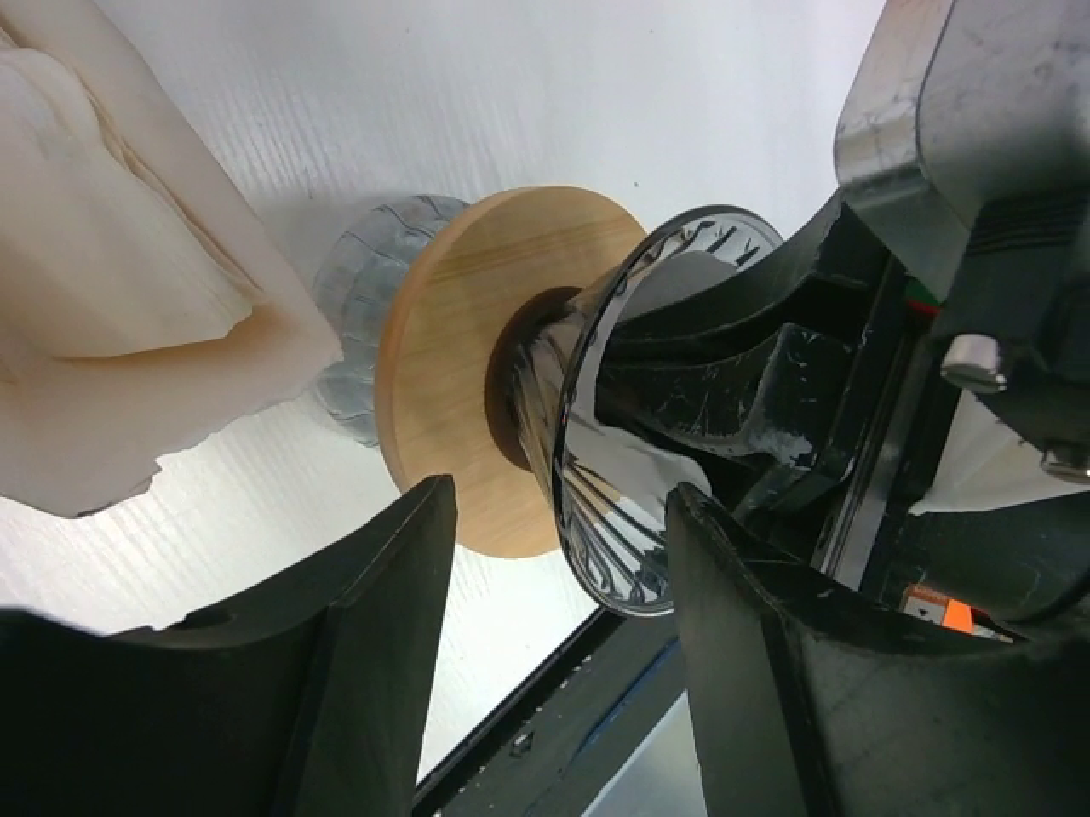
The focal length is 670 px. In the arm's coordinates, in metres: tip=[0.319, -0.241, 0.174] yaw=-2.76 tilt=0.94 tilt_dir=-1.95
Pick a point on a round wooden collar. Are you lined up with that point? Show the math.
Round wooden collar: at (528, 242)
Going straight down, the gripper lands at: (436, 447)
Offset right in the image ≈ 0.033 m
Offset up in the image ≈ 0.056 m
Image right, in the arm's axes = (cos(yaw), sin(yaw)) = (cos(-2.76), sin(-2.76)) = (-0.928, -0.372)
Image up, in the arm's axes = (-sin(yaw), cos(yaw)) = (0.372, -0.928)
Move = offset right * image right + offset up * image up = 0.033 * (-0.928, -0.372) + 0.056 * (0.372, -0.928) = (-0.010, -0.064) m
New position = tip + move = (0.319, -0.241) + (-0.010, -0.064) = (0.309, -0.305) m
Distance to move = sqrt((-0.010)^2 + (-0.064)^2) = 0.065 m
Lined up (within 0.02 m)? 0.065 >= 0.02, so no
